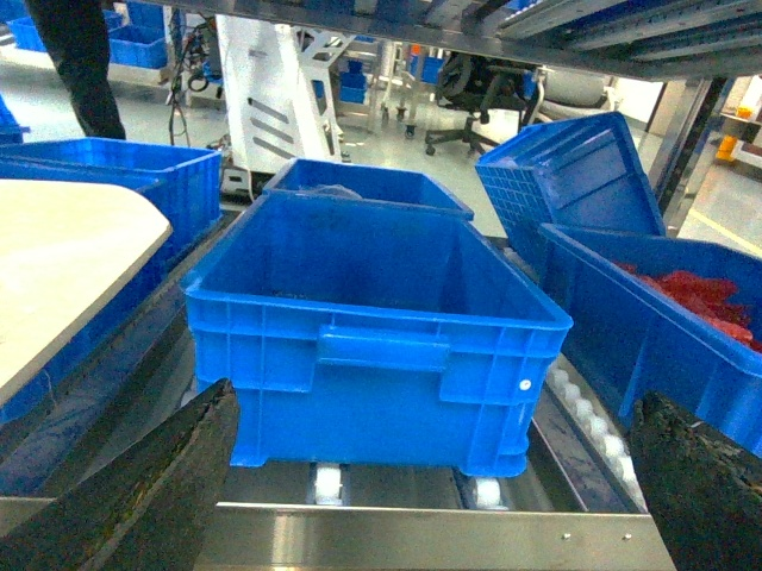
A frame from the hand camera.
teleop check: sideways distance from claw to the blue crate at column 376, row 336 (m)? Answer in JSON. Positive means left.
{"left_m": 0.022}
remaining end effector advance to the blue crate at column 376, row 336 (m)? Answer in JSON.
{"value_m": 0.221}
